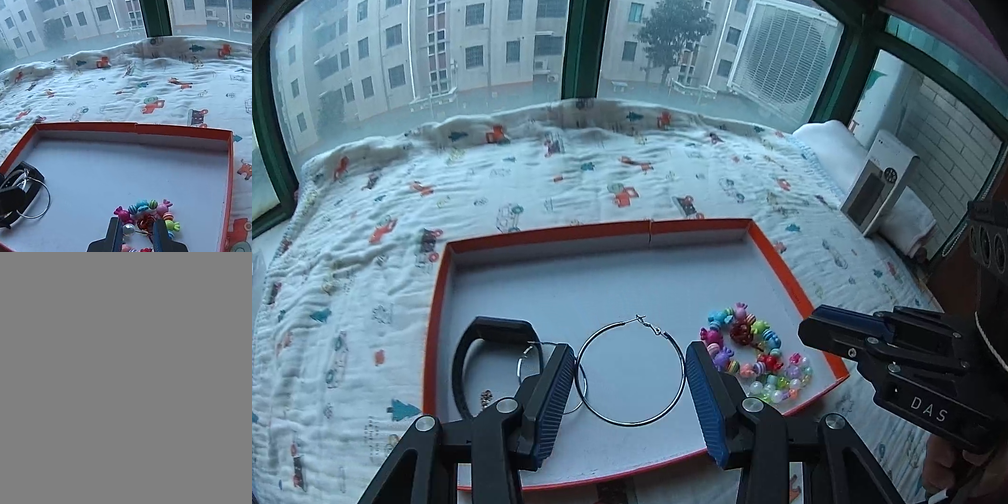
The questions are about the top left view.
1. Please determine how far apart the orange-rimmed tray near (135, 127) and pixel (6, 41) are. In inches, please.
Approximately 22.8 in.
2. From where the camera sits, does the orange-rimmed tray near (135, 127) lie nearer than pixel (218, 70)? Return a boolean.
True
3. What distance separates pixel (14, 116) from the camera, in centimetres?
Approximately 44.5 cm.
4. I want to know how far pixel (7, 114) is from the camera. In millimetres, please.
Approximately 456 mm.
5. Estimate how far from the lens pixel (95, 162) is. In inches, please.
Approximately 10.5 in.
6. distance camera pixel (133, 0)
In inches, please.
Approximately 16.8 in.
